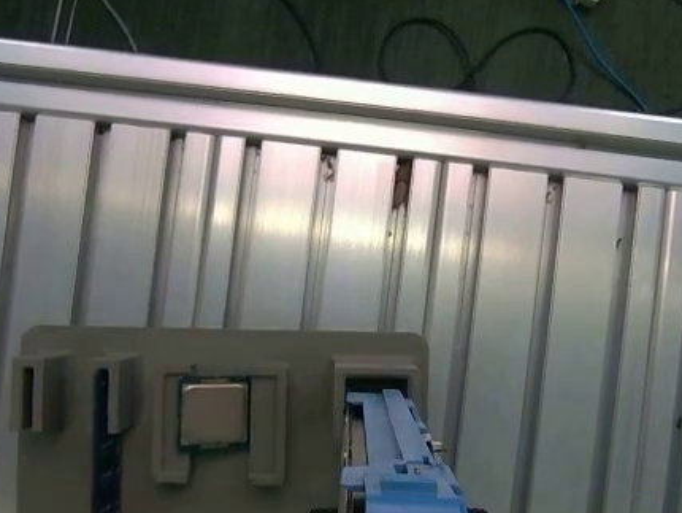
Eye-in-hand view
Q: From the camera, how far is point [433, 261]? Roughly is fine.
A: About 331 mm.
Q: the depth at point [324, 413]? Roughly is fine.
A: About 312 mm.
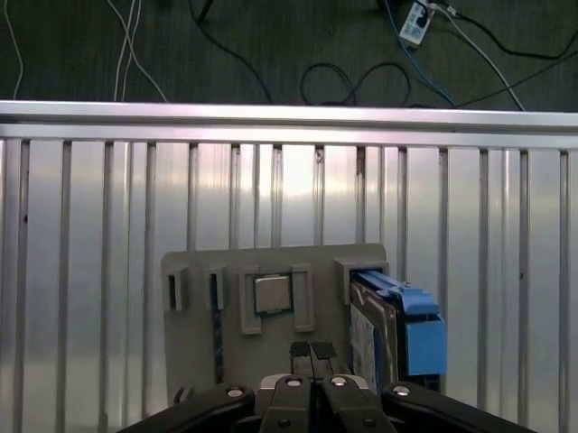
Q: From the camera, how far is point [414, 333]? Roughly is fine.
A: About 179 mm.
Q: the depth at point [51, 200]? Roughly is fine.
A: About 338 mm.
